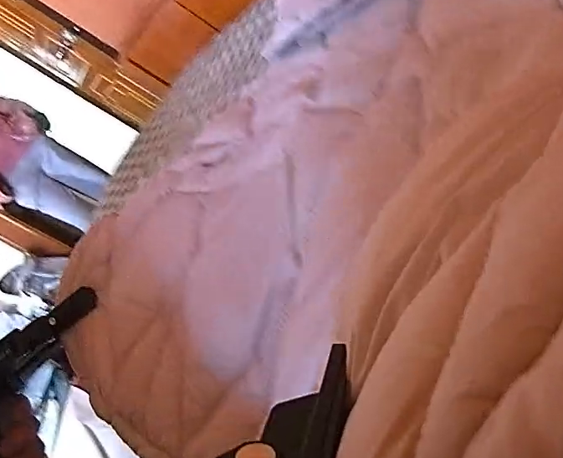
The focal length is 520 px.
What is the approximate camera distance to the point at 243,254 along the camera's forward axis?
0.298m

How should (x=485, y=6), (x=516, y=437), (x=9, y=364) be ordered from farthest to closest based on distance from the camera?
(x=9, y=364), (x=485, y=6), (x=516, y=437)

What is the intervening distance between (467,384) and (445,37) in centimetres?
21.7

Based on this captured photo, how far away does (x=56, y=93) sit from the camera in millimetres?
2501

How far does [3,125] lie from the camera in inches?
77.38

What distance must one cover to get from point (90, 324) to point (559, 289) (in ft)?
1.135

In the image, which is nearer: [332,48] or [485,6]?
[485,6]

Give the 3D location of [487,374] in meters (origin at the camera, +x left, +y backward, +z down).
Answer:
(-0.028, -0.066, 0.021)

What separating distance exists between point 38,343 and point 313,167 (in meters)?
0.236

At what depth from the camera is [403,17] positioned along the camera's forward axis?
306mm

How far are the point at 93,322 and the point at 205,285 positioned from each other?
0.360ft

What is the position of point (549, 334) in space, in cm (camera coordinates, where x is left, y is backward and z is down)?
(-3.7, -6.5, 1.5)

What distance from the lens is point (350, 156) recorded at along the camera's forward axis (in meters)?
0.258

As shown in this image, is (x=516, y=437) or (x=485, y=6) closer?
(x=516, y=437)

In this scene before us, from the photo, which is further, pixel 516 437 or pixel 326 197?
pixel 326 197

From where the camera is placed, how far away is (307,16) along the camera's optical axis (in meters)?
0.418

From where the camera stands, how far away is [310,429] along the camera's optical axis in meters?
0.087

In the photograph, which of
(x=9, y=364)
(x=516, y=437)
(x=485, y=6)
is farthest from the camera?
(x=9, y=364)

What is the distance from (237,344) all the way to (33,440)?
234 mm

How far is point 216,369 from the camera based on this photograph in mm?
272

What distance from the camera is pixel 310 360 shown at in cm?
21.0

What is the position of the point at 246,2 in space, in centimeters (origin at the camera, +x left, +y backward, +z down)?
(8.6, -96.3, -44.8)

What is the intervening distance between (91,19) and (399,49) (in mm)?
1064
